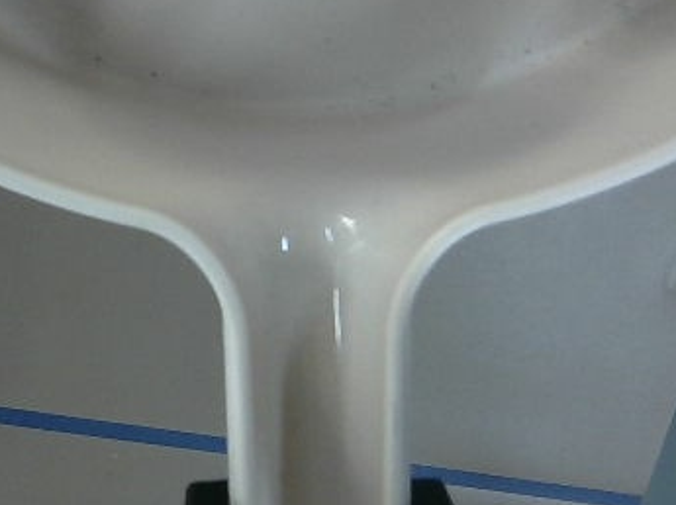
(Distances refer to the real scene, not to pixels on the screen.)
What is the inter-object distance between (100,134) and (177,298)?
0.985ft

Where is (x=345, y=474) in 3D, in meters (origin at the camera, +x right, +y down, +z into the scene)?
(0.001, 0.036, 0.152)

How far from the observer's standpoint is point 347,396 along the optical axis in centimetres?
15.6

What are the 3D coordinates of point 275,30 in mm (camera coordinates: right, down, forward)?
(-15, -52, 212)

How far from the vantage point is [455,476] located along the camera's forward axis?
1.752 feet

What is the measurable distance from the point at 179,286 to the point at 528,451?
0.728 feet

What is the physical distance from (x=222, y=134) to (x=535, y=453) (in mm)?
395

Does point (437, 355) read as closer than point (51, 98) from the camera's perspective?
No

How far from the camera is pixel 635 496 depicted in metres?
0.56

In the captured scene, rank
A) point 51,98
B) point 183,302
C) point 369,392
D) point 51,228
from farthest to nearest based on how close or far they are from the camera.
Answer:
1. point 183,302
2. point 51,228
3. point 51,98
4. point 369,392

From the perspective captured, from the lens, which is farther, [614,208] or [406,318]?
[614,208]

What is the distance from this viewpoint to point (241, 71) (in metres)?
0.21

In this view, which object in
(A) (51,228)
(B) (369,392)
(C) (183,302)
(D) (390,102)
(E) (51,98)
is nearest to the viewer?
(B) (369,392)

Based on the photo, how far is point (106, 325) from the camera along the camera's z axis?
0.47 meters

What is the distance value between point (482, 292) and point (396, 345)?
34.6cm

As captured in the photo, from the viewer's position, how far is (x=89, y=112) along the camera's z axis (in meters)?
0.19

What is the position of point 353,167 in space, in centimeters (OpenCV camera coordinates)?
(0.3, -1.7, 17.8)

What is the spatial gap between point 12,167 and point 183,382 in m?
0.36

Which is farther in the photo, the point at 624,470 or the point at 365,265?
the point at 624,470

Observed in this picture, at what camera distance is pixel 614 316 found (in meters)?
0.52

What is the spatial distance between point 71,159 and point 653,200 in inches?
15.48

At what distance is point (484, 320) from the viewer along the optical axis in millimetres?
502

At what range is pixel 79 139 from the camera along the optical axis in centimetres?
17.1
